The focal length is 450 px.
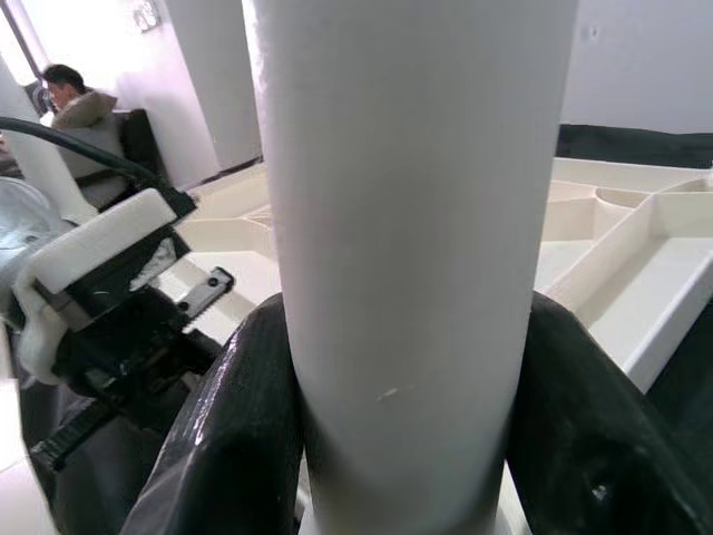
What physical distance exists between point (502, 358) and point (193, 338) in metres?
0.191

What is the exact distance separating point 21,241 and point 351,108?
0.645 feet

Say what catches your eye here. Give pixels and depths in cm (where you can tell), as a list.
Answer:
- person (68, 100)
- leg (401, 223): 5.3 cm

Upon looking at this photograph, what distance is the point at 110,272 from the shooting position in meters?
0.147

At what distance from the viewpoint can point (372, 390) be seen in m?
0.059

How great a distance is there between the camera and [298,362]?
65 millimetres

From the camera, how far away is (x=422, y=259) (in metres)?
0.054

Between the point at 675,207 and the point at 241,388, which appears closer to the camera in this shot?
the point at 241,388

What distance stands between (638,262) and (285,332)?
297mm

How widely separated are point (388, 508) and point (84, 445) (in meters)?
0.201

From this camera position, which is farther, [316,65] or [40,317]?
[40,317]

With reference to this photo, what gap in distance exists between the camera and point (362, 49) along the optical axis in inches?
1.95

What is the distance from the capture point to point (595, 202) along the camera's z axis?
1.064ft

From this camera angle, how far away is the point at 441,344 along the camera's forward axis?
0.185 feet

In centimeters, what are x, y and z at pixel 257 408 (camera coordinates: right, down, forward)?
(-1.3, 1.9, 5.9)

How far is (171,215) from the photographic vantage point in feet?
0.536

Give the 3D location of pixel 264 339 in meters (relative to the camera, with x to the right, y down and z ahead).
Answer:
(-0.014, 0.012, 0.068)

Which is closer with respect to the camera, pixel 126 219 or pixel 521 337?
pixel 521 337
